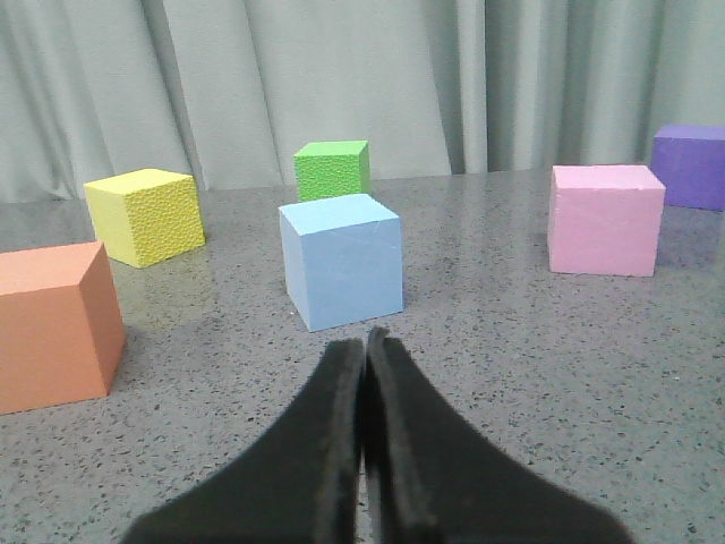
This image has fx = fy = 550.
Query: Is it the case that the point at column 23, row 146 is closer to the camera than the table at column 544, row 374? (yes/no)
Result: no
Query: What is the depth value of the blue block at column 341, row 260 in m? Reply in plain English.
Result: The depth is 0.311 m.
Query: which one is more distant the point at column 207, row 235 or the point at column 698, row 93
Reply in plain English.
Result: Farther: the point at column 698, row 93
Query: Camera-to-point at column 252, row 286 range in m? Reply in plain English.
Result: Approximately 0.385 m.
Query: Which of the point at column 529, row 302 and the point at column 133, row 120 is at the front, depth-wise? Reply in plain English.
Result: The point at column 529, row 302 is nearer the lens.
